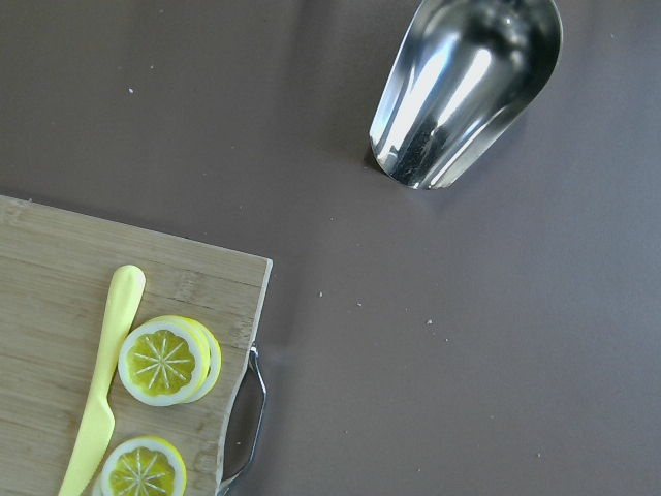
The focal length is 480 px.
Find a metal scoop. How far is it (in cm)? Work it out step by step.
Location: (476, 59)
Edges: (398, 55), (521, 111)
Apparent span = √((521 − 398)² + (111 − 55)²) = 135 px
True span ≈ 9.0 cm
Distance = focal length × true span ÷ apparent span = 480 × 9.0 ÷ 135 = 32.0 cm
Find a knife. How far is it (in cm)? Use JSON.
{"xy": [127, 284], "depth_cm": 32.6}
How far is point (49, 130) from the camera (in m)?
0.36
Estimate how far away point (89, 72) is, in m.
0.36
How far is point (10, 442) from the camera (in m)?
0.33
